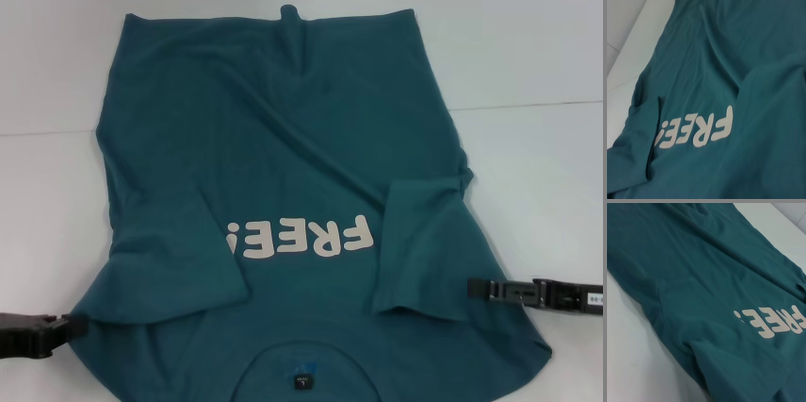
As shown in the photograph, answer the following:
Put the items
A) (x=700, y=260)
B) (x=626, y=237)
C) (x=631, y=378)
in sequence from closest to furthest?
1. (x=631, y=378)
2. (x=626, y=237)
3. (x=700, y=260)

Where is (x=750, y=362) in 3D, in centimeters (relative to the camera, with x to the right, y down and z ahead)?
(4.9, 6.7, 28.3)

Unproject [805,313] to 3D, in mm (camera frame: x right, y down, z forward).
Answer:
(180, 21, 473)

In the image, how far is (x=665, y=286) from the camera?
12.12 inches

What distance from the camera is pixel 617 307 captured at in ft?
0.879

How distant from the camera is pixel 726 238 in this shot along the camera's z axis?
546 millimetres

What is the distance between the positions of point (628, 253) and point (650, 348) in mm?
154

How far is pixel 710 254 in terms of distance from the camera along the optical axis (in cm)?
45.7

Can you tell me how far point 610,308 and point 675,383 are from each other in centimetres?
10.4

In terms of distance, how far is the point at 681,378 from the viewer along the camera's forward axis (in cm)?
24.3

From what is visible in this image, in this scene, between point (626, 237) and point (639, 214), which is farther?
point (639, 214)

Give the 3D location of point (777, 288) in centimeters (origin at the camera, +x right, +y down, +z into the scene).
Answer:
(13.0, -2.6, 47.5)

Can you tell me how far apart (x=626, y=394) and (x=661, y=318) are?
89mm

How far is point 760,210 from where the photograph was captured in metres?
0.889

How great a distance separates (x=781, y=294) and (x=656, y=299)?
0.269 metres

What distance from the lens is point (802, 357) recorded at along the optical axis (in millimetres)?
365

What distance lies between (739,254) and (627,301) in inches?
10.45

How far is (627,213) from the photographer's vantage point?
420 millimetres

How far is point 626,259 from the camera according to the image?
1.025ft

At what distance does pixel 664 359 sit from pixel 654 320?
46 mm

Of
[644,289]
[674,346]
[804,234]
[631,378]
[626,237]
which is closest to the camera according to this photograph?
[631,378]

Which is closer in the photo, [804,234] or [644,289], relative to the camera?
[644,289]

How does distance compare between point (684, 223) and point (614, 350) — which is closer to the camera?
point (614, 350)
